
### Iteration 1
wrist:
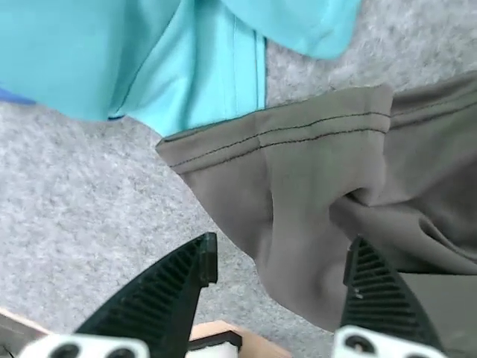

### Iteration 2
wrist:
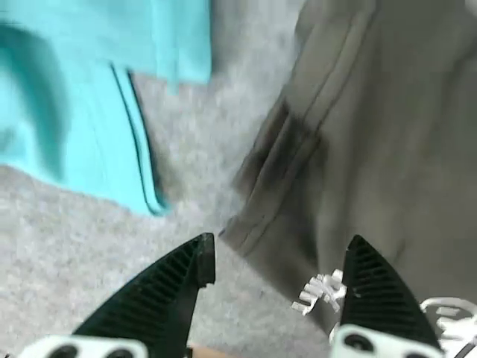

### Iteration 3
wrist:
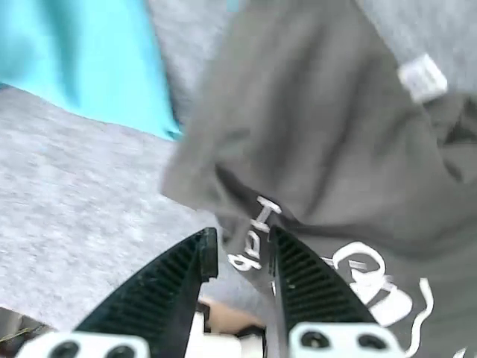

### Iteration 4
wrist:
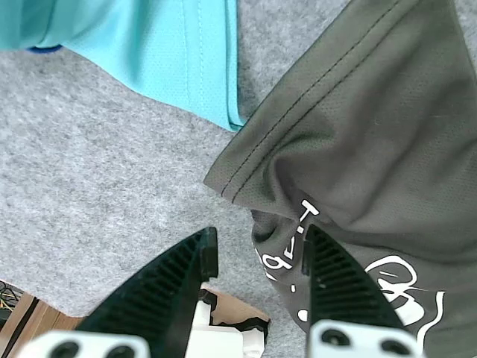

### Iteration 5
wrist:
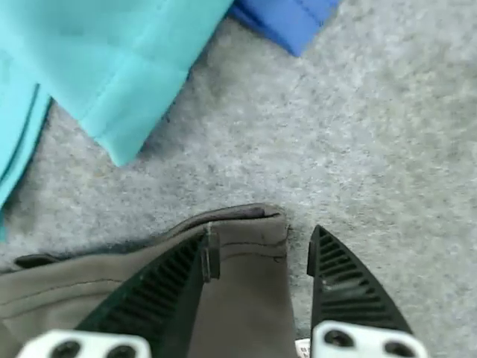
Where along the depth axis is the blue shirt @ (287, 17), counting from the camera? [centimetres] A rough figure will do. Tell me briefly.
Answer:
Approximately 10 cm.
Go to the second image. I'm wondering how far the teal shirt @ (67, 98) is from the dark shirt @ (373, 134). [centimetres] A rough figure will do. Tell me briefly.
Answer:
That's roughly 12 cm.
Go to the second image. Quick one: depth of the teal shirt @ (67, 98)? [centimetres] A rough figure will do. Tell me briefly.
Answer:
Depth: 13 cm.
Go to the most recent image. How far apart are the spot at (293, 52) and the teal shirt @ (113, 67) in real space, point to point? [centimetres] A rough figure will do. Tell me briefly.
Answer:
I get 6 cm.
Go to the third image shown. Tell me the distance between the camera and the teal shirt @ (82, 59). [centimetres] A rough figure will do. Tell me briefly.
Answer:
Roughly 15 cm.
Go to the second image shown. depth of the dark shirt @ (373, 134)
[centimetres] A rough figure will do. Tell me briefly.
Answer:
I'd say 14 cm.
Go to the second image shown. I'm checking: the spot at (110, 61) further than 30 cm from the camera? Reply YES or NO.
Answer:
NO
